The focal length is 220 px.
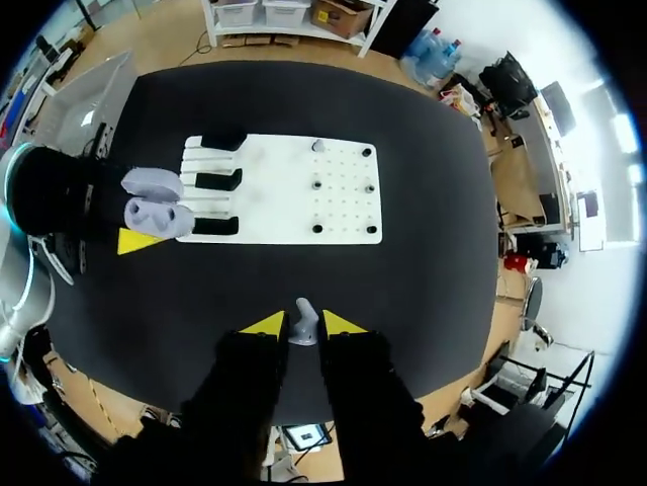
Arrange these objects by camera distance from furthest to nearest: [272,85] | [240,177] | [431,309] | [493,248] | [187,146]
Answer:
1. [493,248]
2. [431,309]
3. [272,85]
4. [187,146]
5. [240,177]

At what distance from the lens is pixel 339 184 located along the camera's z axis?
29.9cm

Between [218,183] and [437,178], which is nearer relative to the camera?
[218,183]

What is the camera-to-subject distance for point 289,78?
30.3 centimetres

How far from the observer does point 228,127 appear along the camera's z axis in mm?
281

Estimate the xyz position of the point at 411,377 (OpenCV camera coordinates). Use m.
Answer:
(0.197, 0.275, 0.316)

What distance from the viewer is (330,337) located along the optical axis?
0.084 metres

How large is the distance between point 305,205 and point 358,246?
0.315 ft

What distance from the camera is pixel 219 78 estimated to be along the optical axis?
28.1 cm

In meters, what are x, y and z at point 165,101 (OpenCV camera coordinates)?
(-0.263, -0.243, 0.261)

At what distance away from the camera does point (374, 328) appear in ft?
1.000

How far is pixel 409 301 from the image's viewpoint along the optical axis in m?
0.318

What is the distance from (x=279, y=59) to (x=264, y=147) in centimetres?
137.5

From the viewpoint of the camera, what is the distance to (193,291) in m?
0.260

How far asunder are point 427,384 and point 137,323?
1.828 feet

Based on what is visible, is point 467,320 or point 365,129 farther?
point 467,320

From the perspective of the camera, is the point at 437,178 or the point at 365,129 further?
the point at 437,178

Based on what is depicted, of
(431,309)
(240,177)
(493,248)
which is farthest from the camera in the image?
(493,248)

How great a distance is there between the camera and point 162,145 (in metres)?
0.260

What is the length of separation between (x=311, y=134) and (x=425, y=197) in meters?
0.220

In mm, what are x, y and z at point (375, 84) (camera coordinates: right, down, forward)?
(129, -302, 334)

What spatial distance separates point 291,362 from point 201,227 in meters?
0.231

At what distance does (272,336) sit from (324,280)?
222 millimetres
